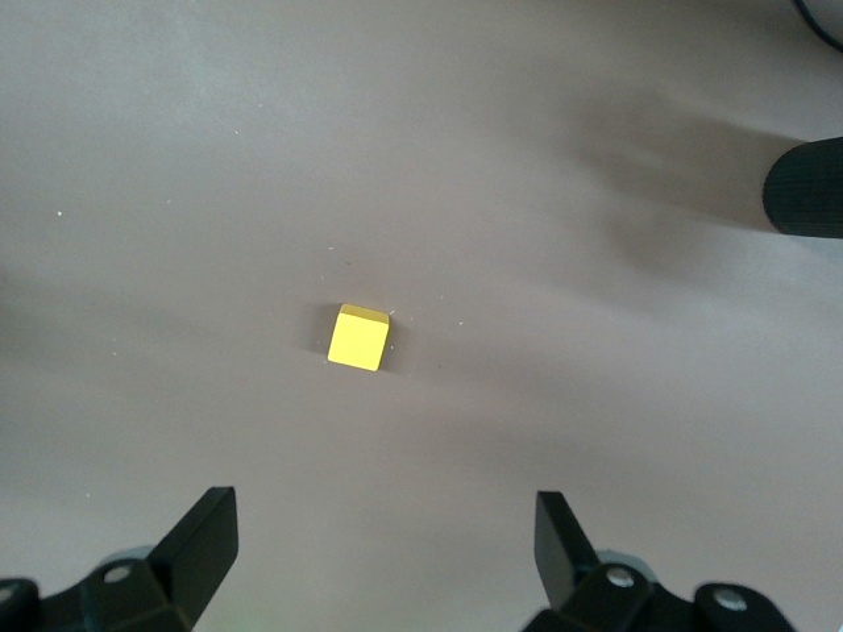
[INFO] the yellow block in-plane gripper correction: Left by 46 millimeters, up by 11 millimeters.
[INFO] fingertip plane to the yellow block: 327 millimeters.
